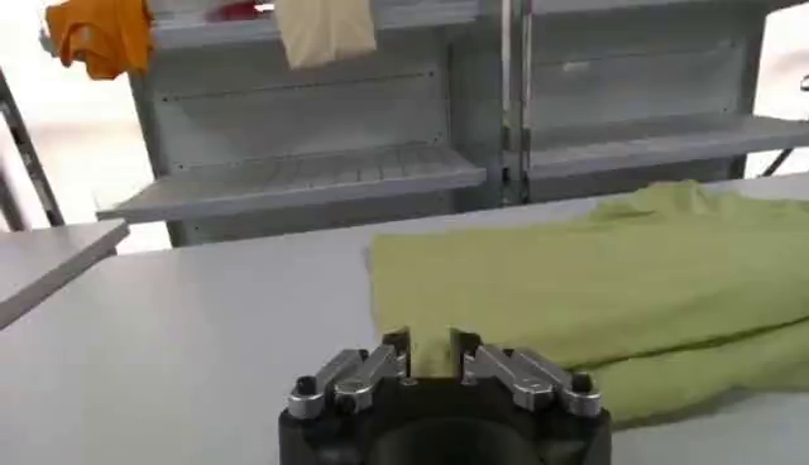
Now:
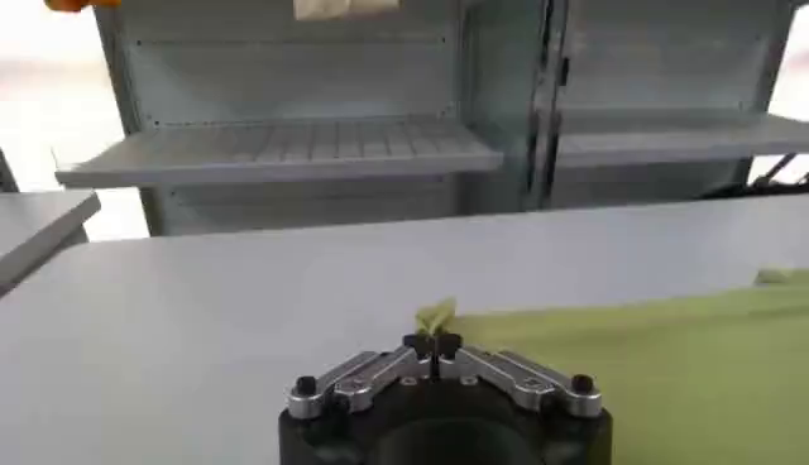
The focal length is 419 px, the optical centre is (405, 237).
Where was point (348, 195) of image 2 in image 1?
[354, 219]
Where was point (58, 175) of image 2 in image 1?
[99, 213]
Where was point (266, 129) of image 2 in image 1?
[276, 165]
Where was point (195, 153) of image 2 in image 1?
[213, 189]
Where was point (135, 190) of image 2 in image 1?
[163, 222]
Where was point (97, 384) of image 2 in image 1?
[121, 338]
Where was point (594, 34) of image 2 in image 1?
[572, 56]
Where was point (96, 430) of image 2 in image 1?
[119, 361]
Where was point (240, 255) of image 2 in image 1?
[233, 256]
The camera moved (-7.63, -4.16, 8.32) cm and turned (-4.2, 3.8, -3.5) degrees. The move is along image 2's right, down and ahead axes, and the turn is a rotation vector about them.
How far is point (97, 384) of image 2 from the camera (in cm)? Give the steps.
Match in image 1: (121, 338)
Lens distortion: small
Corrected for the turn = (121, 338) rotated by (4.2, -3.8, 3.5) degrees = (78, 291)
Parallax in y = 291 - 384 = -93 px
Pixels from centre = 291 - 237 = 54 px
Depth = (focal length · move down - pixels from centre · move ahead) / parallax = (419 · (-4.16) - 54 · 8.32) / (-93) = (-1743.04 - 449.28) / (-93) = -2192.32 / (-93) = 23.6 cm
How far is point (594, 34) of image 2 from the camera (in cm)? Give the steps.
Match in image 1: (572, 56)
Lens distortion: small
Corrected for the turn = (572, 56) rotated by (4.2, -3.8, 3.5) degrees = (557, 33)
Parallax in x = 557 - 594 = -37 px
Pixels from centre = 557 - 405 = 152 px
Depth = (focal length · move right - pixels from centre · move ahead) / parallax = (419 · (-7.63) - 152 · 8.32) / (-37) = (-3196.97 - 1264.64) / (-37) = -4461.61 / (-37) = 120.6 cm
